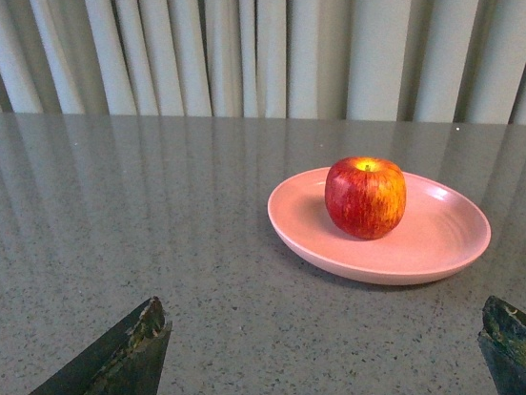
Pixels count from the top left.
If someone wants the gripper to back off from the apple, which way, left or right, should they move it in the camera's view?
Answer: Left
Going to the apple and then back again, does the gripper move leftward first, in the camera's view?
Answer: No
